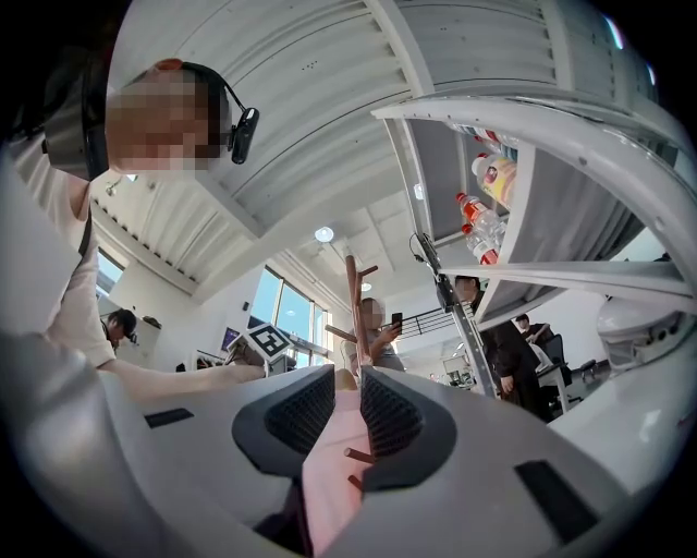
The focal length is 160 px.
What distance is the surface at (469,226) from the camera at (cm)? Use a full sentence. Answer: From the lens, the surface at (469,226) is about 42.5cm away.
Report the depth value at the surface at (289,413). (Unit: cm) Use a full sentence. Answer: The distance between the lens and the surface at (289,413) is 6.2cm.
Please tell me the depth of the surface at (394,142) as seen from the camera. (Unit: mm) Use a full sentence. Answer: The surface at (394,142) appears at a camera distance of 424mm.
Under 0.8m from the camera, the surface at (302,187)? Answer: No.
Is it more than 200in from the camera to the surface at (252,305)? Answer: No.
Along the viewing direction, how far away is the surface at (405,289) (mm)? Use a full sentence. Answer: The range from the camera to the surface at (405,289) is 5851mm.
